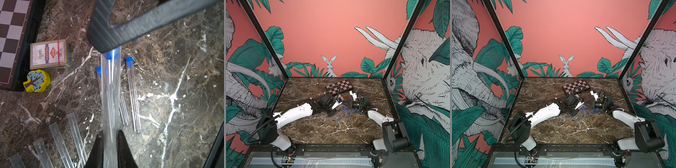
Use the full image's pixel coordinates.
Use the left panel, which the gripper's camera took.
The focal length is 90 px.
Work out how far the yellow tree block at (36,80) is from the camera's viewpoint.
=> About 0.211 metres.
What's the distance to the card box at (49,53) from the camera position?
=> About 0.214 metres.
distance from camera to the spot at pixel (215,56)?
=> About 0.232 metres.
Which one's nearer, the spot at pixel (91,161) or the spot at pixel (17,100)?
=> The spot at pixel (91,161).
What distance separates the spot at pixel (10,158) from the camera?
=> About 0.206 metres.
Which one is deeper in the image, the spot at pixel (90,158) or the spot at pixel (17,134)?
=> The spot at pixel (17,134).
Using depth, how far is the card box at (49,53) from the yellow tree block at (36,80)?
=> About 0.064 metres.
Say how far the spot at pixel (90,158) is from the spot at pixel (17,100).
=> About 0.268 metres.
